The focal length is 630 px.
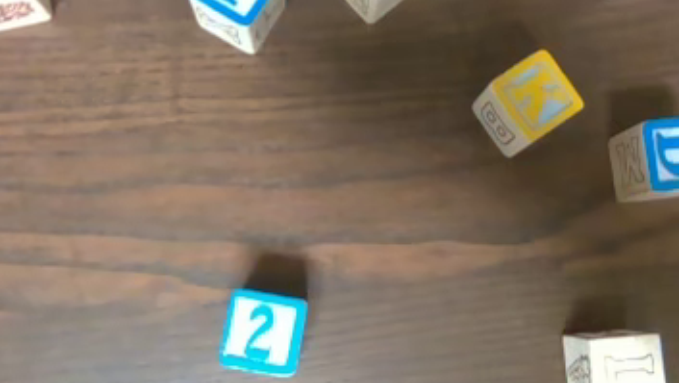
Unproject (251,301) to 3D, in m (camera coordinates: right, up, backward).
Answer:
(-0.035, -0.043, -0.242)

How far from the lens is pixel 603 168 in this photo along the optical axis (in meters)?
0.291

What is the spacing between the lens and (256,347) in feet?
0.784

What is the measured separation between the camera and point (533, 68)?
265 mm

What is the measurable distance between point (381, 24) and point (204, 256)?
0.135 meters

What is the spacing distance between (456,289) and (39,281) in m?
0.183

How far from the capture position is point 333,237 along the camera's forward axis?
27.9cm

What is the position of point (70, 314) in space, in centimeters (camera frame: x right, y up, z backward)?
(-11.6, -5.3, -26.7)

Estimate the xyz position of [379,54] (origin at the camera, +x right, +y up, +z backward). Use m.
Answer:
(0.019, 0.063, -0.295)

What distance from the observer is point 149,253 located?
0.896 feet

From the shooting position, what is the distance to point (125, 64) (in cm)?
28.7

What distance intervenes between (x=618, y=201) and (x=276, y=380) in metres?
0.176

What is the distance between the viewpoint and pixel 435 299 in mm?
277

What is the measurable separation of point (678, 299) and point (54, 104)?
297 mm

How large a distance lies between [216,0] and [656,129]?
0.191 metres

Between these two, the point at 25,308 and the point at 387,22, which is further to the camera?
the point at 387,22

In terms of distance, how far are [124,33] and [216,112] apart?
5.6 centimetres

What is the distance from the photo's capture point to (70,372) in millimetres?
263

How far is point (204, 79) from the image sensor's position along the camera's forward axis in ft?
0.946

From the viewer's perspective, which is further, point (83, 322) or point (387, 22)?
point (387, 22)
